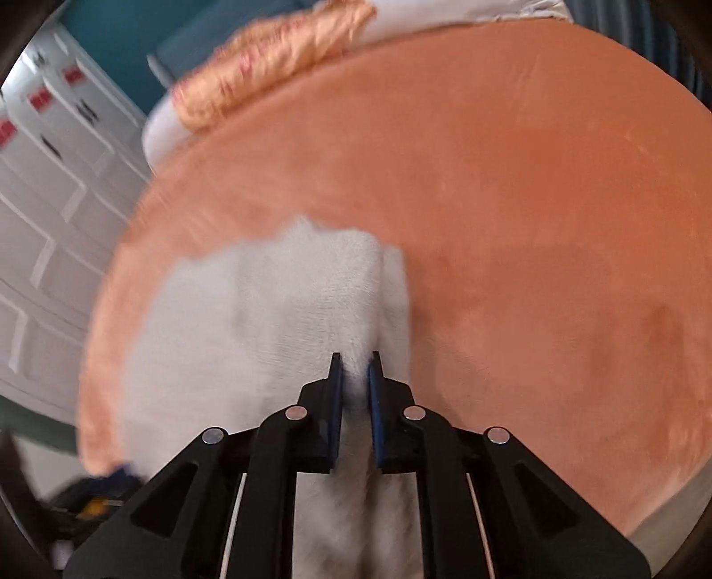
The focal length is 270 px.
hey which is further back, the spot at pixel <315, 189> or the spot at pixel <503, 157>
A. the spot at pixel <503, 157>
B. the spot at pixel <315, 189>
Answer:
B. the spot at pixel <315, 189>
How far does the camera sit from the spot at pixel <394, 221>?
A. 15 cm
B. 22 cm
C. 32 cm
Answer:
B. 22 cm
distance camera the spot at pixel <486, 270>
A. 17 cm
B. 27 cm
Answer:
A. 17 cm
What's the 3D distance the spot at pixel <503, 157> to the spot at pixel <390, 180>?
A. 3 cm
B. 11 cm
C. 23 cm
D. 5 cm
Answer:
B. 11 cm
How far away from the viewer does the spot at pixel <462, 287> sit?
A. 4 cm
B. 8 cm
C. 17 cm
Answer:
C. 17 cm
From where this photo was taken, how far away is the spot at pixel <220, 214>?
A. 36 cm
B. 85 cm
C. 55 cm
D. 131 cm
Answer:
A. 36 cm
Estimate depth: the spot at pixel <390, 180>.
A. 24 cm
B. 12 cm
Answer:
A. 24 cm
